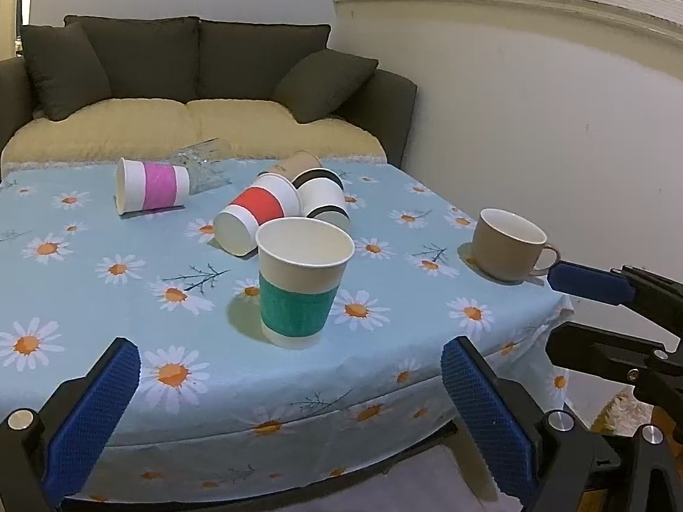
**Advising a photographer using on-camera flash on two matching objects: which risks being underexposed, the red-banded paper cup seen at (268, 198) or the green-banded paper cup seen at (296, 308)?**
the red-banded paper cup

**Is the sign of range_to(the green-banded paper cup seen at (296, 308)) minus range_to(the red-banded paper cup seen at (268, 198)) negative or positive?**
negative

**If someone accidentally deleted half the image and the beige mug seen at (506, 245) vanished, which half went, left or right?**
right

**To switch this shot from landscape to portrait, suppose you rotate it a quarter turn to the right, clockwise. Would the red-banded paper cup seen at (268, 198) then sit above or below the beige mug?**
above

